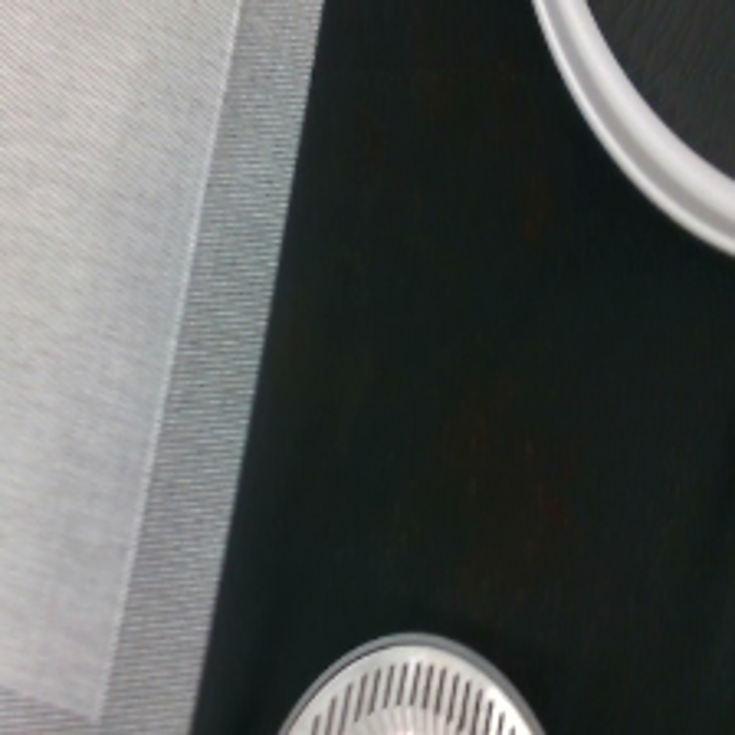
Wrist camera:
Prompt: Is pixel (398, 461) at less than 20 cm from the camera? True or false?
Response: false

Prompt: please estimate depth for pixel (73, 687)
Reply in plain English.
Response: The range from the camera to pixel (73, 687) is 37.9 cm.

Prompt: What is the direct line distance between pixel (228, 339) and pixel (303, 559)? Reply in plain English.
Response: Pixel (303, 559) lies at a distance from pixel (228, 339) of about 8.2 cm.

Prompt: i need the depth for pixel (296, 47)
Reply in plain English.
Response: Measured from the camera, pixel (296, 47) is 41.8 cm away.

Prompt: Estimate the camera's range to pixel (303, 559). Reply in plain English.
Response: The photo places pixel (303, 559) at a depth of 39.0 cm.

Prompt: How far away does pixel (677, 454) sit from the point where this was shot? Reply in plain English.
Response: As far as I can tell, pixel (677, 454) is 40.3 cm from the camera.

